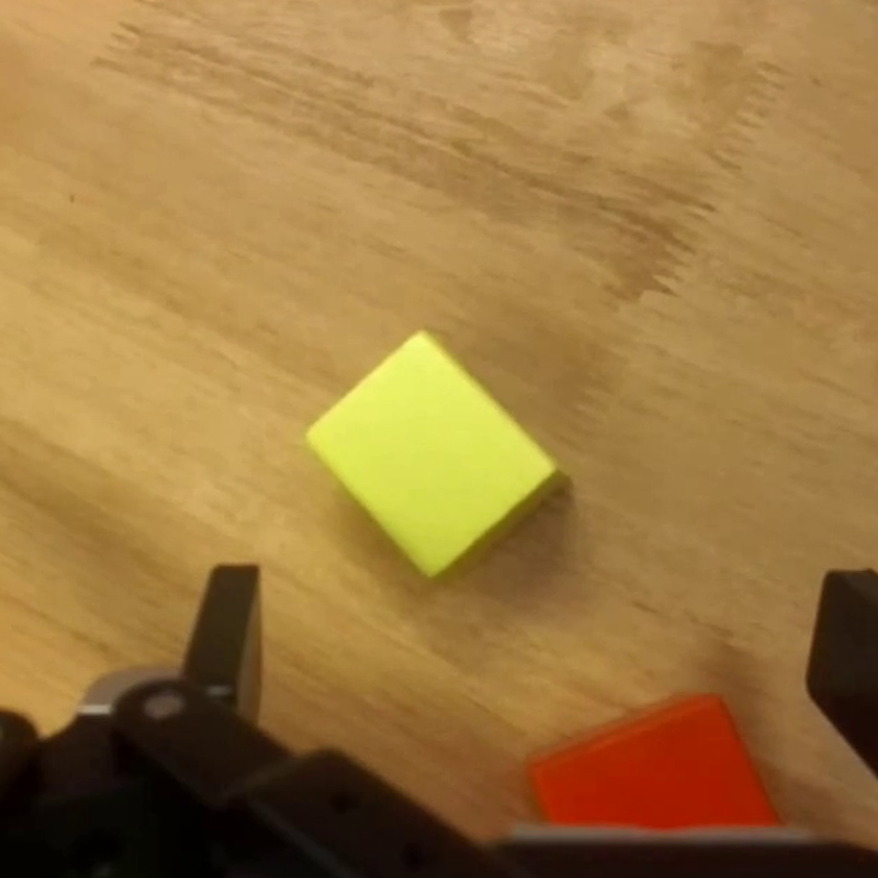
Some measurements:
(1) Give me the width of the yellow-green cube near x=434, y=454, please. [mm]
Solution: approximately 35 mm
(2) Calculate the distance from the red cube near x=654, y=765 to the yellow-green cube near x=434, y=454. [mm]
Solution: approximately 63 mm
